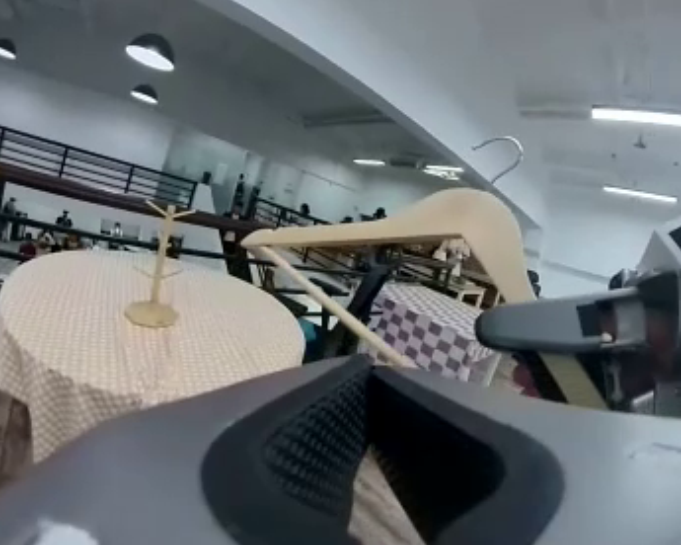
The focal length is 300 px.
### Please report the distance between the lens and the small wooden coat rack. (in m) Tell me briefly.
I'd estimate 0.88 m.

